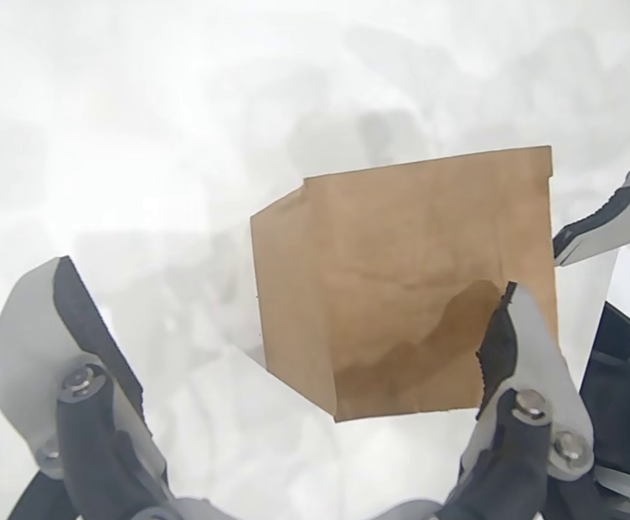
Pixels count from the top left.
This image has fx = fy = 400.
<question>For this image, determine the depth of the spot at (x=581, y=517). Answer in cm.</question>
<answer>Roughly 7.2 centimeters from the viewpoint.</answer>
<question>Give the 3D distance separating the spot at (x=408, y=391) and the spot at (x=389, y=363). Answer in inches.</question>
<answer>I'd say 0.4 inches.</answer>
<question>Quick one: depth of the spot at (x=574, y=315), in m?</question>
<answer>Approximately 0.293 meters.</answer>
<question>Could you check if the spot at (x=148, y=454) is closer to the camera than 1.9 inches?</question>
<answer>No</answer>
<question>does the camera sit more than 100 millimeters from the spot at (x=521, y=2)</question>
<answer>Yes</answer>
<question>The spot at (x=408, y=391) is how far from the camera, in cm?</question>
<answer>12.7 centimeters, roughly.</answer>
